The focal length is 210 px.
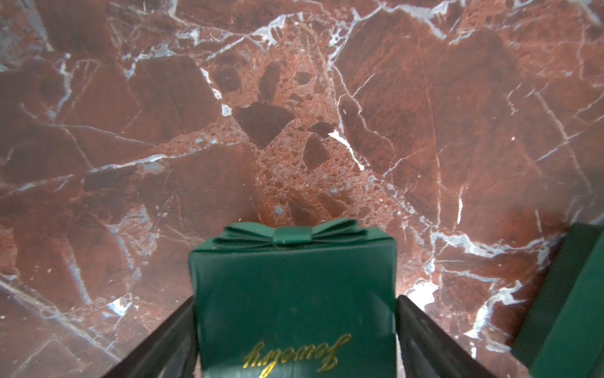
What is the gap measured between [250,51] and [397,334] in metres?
0.149

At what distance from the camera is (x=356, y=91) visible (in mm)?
118

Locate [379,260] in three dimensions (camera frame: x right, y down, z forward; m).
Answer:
(0.032, 0.027, 0.086)

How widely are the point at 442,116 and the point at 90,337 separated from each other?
0.765 feet

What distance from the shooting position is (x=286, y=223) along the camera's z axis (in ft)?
0.395

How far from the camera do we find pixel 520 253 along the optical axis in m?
0.124

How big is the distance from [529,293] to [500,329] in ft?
0.087

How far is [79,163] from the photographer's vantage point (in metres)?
0.117

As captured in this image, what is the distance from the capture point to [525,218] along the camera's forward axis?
0.404 ft

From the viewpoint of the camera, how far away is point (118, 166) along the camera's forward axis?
117 millimetres

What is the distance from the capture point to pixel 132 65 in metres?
0.115

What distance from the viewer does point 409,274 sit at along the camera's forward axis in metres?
0.123

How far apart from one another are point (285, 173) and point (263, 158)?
0.57 inches

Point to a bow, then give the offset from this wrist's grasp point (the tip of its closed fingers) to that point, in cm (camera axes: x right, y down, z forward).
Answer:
(293, 236), offset (-0.3, -3.2, -0.8)

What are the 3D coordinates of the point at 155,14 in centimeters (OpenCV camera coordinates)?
(-7.8, -8.8, 11.4)
